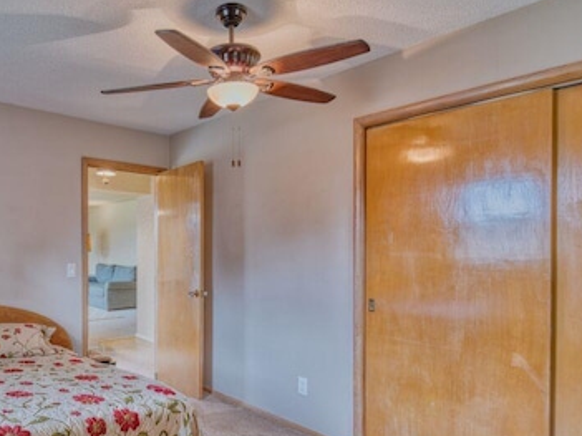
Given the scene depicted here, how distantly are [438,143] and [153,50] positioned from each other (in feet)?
5.44

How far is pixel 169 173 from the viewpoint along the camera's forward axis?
14.2 ft

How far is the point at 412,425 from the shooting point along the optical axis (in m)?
2.84

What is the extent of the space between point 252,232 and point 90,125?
1687 millimetres

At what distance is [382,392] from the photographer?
297 centimetres

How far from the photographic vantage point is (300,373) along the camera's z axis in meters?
3.34

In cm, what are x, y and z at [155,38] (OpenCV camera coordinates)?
(-74, -95, 252)

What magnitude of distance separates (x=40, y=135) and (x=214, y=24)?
1.98m

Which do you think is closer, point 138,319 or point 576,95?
point 576,95

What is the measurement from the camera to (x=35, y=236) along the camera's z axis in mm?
3436

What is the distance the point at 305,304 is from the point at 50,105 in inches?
96.2

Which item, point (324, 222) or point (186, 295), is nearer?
point (324, 222)

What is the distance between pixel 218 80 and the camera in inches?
84.9

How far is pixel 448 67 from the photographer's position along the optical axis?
9.25 ft

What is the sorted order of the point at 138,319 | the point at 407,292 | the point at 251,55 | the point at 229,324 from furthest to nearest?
the point at 138,319
the point at 229,324
the point at 407,292
the point at 251,55

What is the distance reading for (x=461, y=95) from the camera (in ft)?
9.01

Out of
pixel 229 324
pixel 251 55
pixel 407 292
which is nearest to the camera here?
pixel 251 55

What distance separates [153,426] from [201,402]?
194 cm

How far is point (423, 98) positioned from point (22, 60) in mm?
2323

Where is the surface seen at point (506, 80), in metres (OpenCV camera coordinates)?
(1.00, -0.65, 2.62)

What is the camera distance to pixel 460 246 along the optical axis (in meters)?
2.73

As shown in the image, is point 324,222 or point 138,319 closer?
point 324,222

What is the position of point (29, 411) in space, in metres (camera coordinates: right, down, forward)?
(-1.09, 0.81, 1.77)
